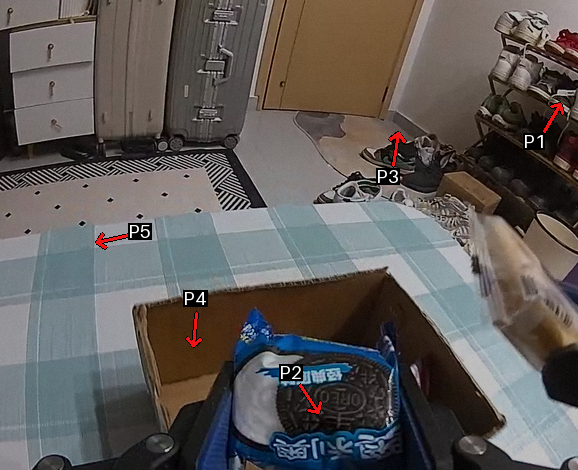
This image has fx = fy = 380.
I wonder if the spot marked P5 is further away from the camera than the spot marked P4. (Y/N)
Y
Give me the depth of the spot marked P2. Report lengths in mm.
95
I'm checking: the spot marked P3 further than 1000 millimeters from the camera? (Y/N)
Y
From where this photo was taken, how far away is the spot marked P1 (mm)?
1258
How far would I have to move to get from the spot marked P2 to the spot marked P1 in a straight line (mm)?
1752
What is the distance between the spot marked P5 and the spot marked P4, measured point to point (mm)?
239
